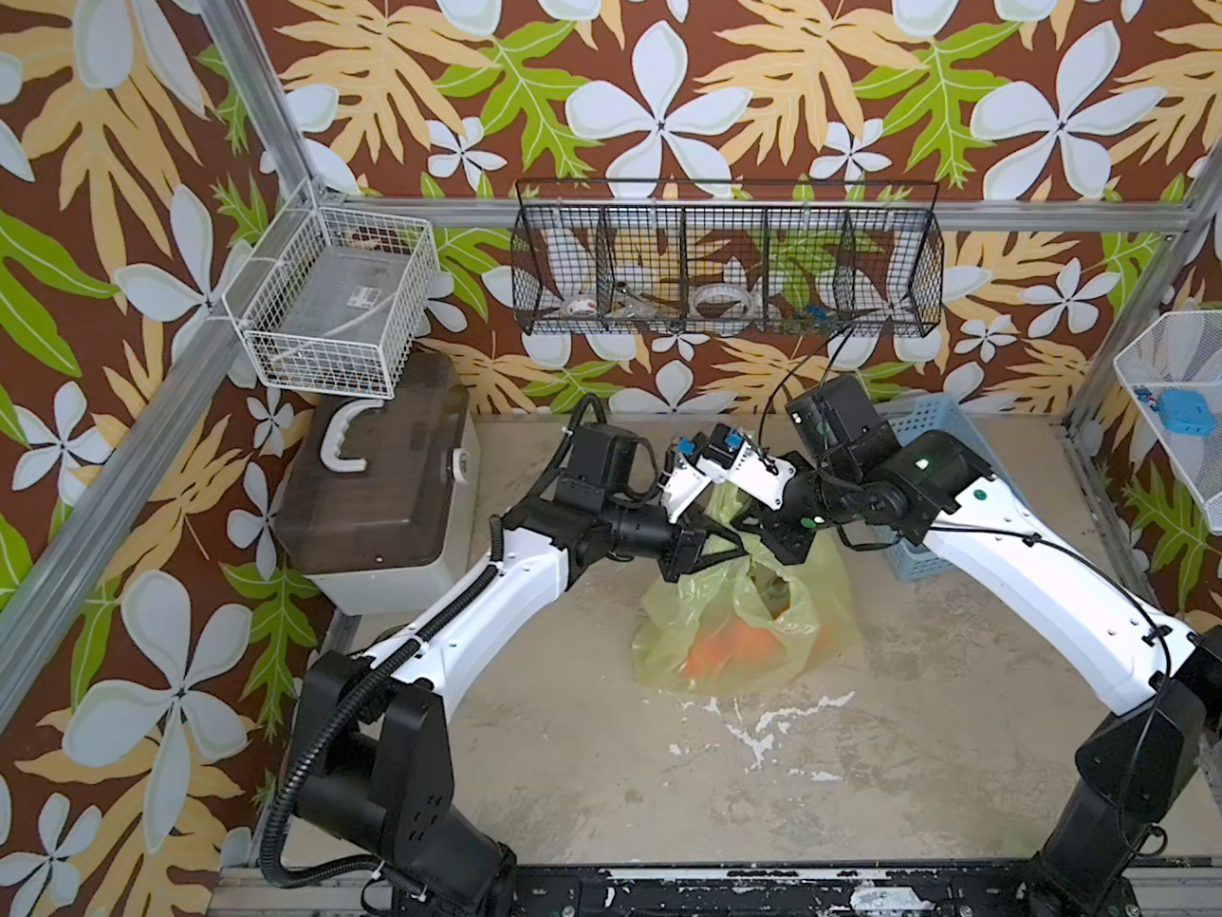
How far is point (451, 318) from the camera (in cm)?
110.5
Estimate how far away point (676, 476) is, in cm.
71.3
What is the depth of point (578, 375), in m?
1.202
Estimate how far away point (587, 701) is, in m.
0.907
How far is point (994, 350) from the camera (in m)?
1.160
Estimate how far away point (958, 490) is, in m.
0.524
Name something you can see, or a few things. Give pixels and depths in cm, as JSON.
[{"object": "black wire basket", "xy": [687, 259], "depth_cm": 98.8}]
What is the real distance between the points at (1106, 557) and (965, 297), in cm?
45.5
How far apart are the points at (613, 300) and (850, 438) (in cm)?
54.6
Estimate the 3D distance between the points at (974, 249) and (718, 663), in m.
0.695
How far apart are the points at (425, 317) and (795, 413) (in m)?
0.756
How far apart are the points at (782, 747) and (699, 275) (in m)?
0.657
